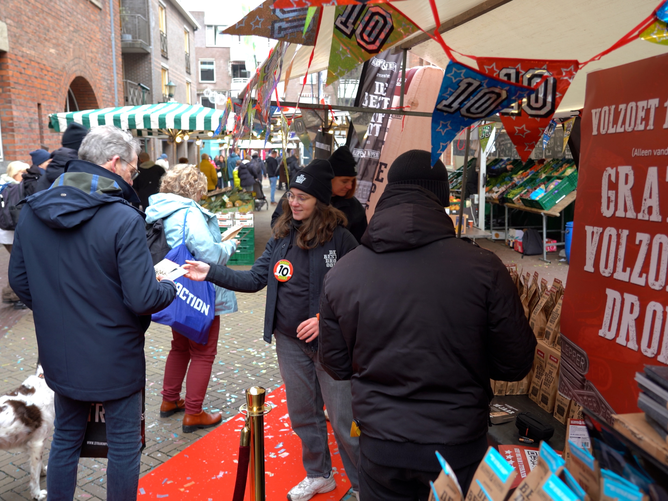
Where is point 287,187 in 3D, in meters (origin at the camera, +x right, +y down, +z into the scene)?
(-0.29, -0.40, 3.32)

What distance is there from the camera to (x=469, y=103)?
2537 mm

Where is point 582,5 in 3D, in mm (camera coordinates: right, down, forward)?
(1265, -1244, 2671)

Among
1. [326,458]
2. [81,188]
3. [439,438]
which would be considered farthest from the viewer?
[326,458]

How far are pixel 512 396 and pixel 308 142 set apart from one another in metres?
3.59

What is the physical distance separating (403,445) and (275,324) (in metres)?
1.34

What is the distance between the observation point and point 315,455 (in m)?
3.10

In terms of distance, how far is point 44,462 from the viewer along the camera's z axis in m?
3.59

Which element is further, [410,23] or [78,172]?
[78,172]

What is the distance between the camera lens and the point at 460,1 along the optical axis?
287 cm

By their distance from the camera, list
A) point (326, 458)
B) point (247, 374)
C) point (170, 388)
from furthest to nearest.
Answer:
1. point (247, 374)
2. point (170, 388)
3. point (326, 458)

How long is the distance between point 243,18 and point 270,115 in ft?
4.00

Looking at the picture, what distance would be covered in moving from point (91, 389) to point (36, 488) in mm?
1180

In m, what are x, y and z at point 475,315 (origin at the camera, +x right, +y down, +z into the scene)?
(0.48, 0.22, 1.79)

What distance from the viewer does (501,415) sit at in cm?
264

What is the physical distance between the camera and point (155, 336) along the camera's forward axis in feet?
20.5

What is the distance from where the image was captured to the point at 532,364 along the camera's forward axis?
1.92 metres

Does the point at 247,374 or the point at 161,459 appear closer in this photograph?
the point at 161,459

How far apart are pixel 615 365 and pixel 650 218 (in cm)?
55

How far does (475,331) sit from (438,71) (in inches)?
133

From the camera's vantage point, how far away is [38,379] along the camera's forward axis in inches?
128

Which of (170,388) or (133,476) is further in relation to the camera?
(170,388)

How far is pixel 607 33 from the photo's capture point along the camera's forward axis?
10.0ft
